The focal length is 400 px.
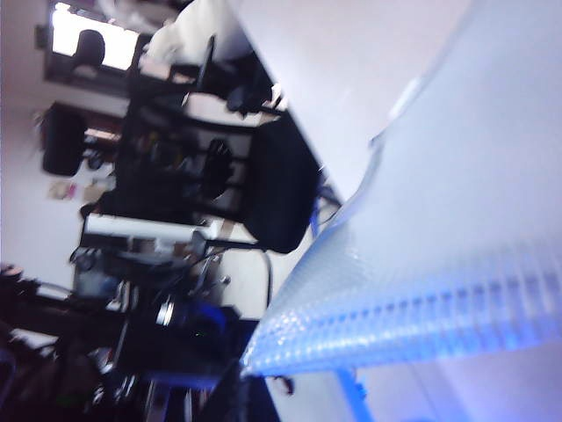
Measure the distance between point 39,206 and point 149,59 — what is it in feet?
7.570

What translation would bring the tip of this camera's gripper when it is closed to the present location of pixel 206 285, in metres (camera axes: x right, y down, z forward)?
(-0.683, 0.622, 3.391)

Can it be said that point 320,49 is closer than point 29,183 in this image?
Yes

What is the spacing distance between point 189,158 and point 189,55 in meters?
0.461

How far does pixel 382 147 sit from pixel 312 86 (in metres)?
0.220

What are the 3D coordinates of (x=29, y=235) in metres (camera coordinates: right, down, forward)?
(-2.140, 0.212, 3.347)

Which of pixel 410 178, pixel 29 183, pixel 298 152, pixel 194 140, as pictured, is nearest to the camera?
pixel 410 178

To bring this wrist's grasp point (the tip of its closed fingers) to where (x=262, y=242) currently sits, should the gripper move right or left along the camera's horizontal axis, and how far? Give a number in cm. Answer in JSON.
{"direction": "left", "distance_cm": 7.8}

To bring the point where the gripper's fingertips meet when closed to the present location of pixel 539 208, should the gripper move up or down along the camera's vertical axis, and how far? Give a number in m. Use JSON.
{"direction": "up", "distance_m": 0.038}

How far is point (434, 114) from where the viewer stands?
32.9cm

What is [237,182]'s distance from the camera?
1.730m

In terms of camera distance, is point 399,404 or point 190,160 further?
point 190,160

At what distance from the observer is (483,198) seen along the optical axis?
26.3cm

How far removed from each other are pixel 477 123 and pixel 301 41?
403 mm

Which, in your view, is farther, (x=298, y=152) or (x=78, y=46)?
(x=78, y=46)

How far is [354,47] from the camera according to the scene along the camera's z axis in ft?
1.544

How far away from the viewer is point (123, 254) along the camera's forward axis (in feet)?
10.484

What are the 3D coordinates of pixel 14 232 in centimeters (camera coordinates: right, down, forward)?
(-223.3, 18.7, 329.7)

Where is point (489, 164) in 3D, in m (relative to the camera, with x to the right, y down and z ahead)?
(0.136, -0.030, 0.268)

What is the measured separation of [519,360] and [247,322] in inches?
12.72

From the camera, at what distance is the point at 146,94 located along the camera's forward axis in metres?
1.518

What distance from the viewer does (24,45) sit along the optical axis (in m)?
3.915

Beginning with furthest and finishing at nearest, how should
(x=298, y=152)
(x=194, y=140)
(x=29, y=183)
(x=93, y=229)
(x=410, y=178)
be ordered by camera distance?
(x=29, y=183)
(x=93, y=229)
(x=194, y=140)
(x=298, y=152)
(x=410, y=178)

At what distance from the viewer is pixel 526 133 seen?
0.828ft

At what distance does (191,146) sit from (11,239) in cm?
253.2

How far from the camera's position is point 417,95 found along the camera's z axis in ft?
1.166

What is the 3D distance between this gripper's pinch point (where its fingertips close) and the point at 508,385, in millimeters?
218
